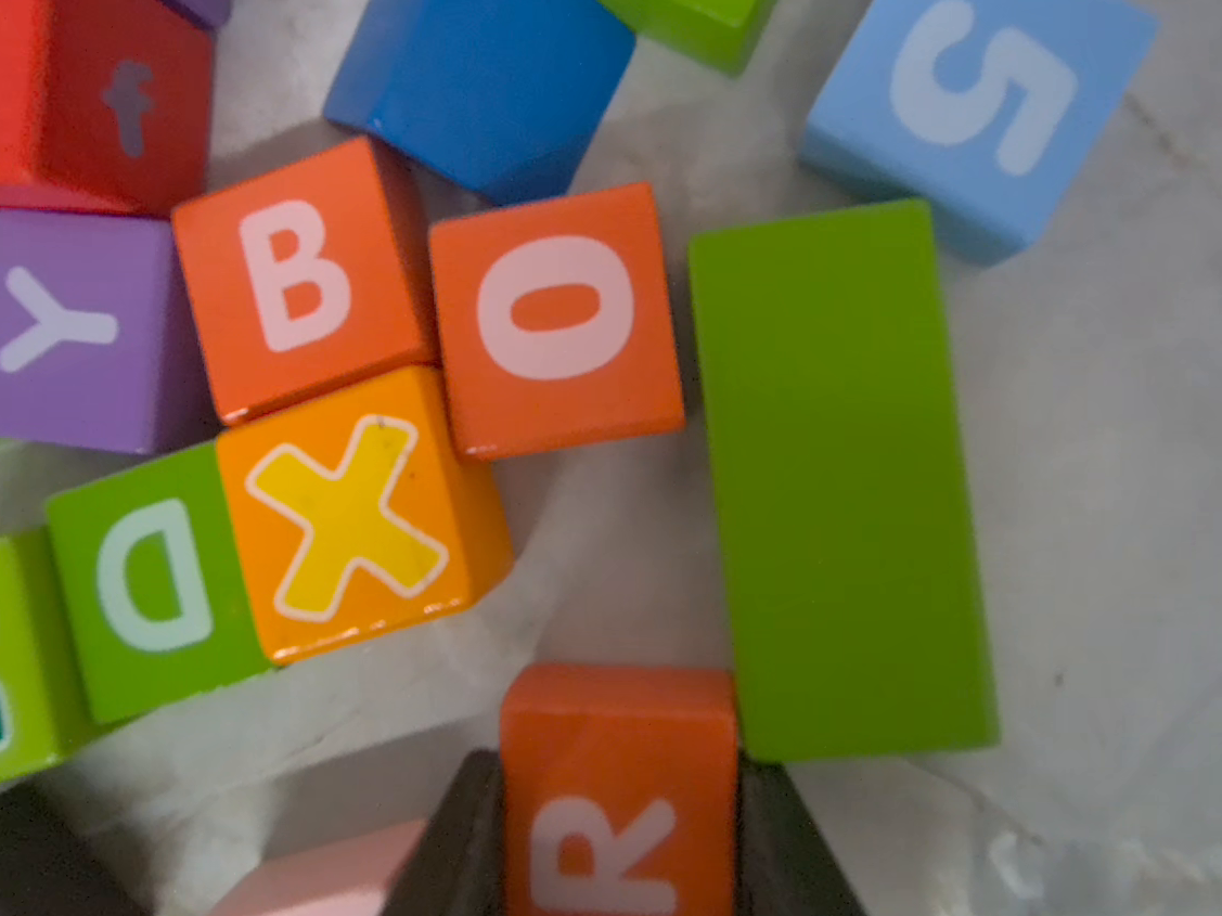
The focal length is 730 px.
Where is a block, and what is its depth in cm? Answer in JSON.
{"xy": [994, 54], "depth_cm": 8.5}
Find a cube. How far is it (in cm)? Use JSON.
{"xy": [25, 81], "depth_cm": 8.6}
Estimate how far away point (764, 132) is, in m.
0.102
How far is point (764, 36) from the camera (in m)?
0.103
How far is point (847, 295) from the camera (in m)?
0.086
